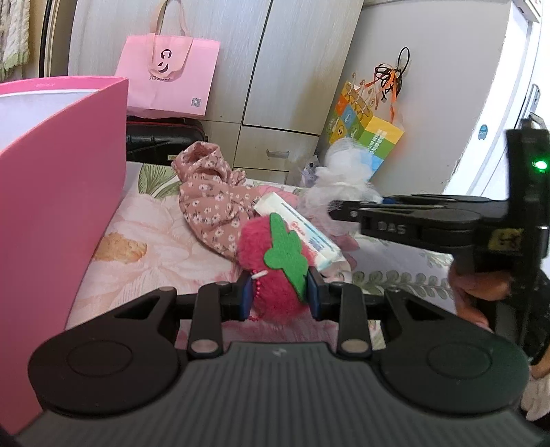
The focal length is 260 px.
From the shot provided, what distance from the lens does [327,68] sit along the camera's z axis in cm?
88.9

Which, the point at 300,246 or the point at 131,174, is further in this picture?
the point at 131,174

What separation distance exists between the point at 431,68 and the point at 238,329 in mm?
714

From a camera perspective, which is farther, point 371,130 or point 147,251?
point 371,130

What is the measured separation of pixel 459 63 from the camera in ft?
1.356

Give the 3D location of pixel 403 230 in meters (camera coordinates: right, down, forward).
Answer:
(0.078, 0.012, 0.148)

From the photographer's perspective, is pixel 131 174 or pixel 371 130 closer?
pixel 131 174

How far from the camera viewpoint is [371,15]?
75.0cm

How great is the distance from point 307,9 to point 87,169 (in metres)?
0.944

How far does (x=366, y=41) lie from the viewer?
784mm

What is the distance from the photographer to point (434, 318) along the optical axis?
7.0 cm

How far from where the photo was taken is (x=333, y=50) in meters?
0.843

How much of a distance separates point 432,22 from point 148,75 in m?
0.844

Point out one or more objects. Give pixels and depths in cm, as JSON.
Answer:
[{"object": "strawberry plush", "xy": [272, 272], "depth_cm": 13.7}]

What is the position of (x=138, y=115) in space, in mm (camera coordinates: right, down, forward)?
(-433, -301, 674)

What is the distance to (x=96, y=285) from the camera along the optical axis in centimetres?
13.9

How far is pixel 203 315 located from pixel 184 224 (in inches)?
6.00

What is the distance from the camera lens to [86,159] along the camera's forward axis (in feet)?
0.417
